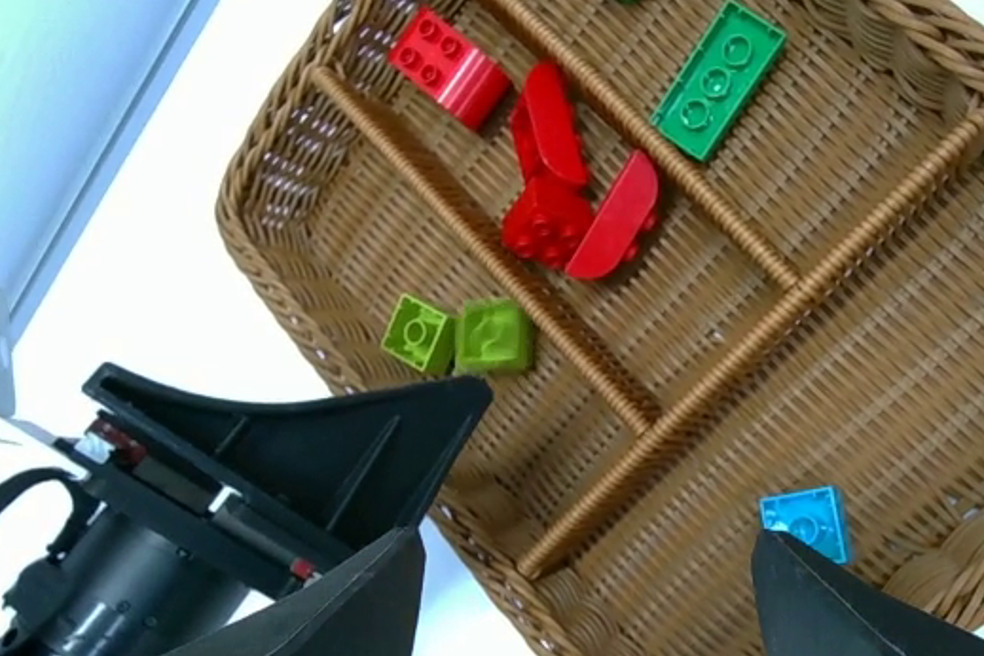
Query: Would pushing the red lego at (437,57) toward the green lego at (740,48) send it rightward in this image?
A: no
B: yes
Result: B
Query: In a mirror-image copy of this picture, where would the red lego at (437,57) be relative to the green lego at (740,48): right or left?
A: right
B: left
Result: A
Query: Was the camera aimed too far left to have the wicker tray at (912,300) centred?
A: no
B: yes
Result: B
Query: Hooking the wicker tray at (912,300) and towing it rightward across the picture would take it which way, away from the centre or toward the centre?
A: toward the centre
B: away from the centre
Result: B
